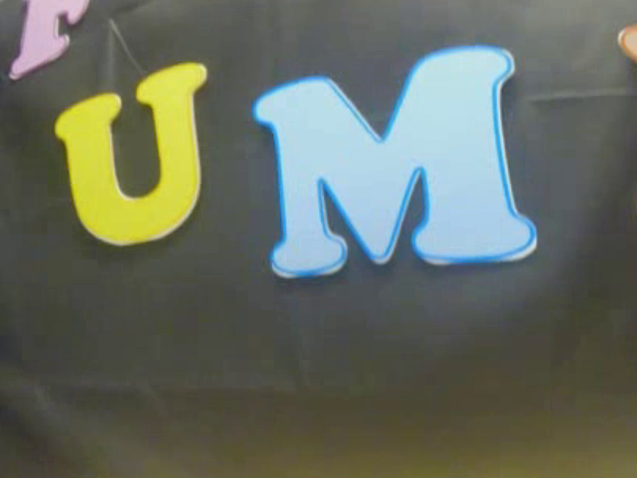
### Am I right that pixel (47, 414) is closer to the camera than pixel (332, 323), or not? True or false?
false

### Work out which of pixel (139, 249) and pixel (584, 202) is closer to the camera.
pixel (584, 202)

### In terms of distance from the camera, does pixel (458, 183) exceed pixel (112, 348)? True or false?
false

